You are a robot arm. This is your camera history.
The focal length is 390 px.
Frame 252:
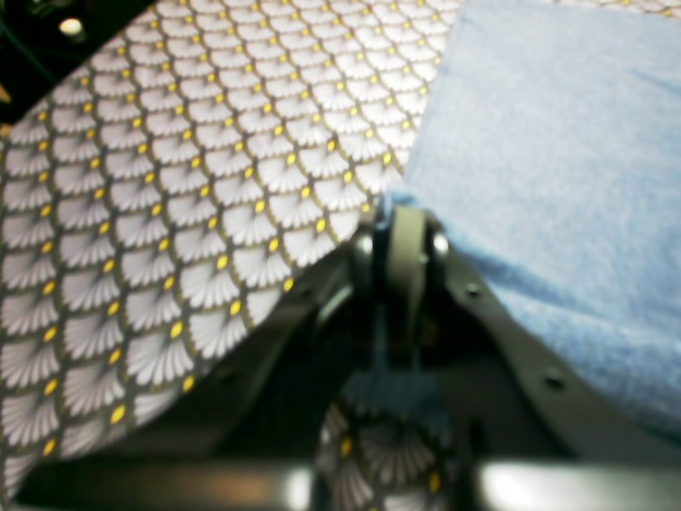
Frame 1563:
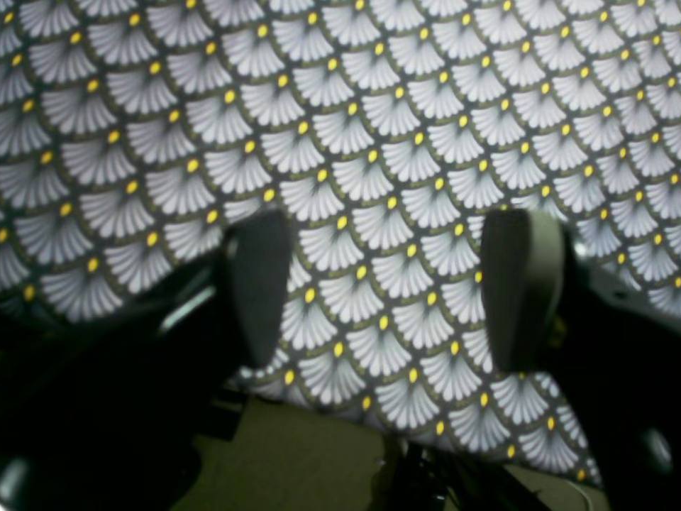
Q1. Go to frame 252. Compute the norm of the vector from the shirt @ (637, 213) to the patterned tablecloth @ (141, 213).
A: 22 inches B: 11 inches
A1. B

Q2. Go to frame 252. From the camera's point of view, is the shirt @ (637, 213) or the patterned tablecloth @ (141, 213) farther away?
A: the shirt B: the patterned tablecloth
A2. B

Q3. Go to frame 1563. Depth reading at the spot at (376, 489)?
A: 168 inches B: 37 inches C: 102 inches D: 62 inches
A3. B

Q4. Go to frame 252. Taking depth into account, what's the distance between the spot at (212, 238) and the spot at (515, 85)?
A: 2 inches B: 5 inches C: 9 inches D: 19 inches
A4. C

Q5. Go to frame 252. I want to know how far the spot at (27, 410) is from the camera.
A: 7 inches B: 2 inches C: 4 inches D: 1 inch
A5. A

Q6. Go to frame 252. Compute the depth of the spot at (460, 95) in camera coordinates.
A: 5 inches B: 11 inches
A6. B

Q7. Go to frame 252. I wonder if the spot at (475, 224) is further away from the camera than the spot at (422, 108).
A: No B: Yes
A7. A

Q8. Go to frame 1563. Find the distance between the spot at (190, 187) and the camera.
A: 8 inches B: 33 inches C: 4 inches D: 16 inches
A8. A

